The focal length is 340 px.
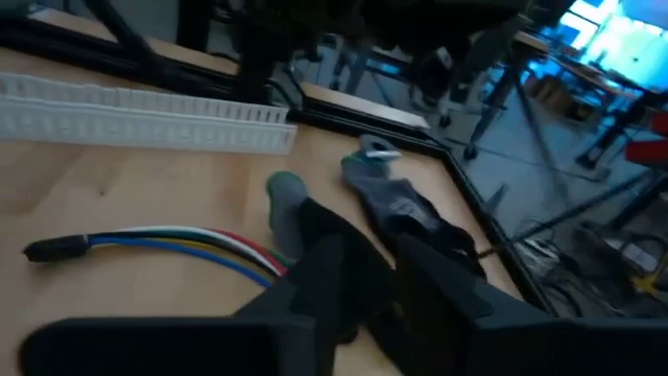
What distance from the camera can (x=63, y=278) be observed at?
0.25m

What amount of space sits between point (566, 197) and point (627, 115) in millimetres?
1370

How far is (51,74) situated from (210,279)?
36.6 cm

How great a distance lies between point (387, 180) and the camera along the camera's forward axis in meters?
0.48

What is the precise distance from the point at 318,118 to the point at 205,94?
0.18 meters

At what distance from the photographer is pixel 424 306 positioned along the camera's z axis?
7.7 centimetres

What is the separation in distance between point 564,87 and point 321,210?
5067 millimetres

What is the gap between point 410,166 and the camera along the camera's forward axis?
1.918 feet

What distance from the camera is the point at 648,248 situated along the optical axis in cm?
201.5

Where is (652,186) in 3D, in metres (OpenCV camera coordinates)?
(2.054, -0.006, 2.181)

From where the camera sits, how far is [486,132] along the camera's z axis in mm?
3499

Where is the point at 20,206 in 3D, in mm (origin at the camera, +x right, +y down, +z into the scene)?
(-268, 16, 283)

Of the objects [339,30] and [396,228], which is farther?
[396,228]

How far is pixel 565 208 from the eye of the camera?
8.877 feet

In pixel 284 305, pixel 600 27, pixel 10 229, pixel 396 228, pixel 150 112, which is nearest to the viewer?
pixel 284 305

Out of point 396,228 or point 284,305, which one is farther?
point 396,228

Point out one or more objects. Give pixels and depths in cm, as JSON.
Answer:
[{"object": "black plug", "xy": [57, 249], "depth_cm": 25.3}]

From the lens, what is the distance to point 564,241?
87.47 inches
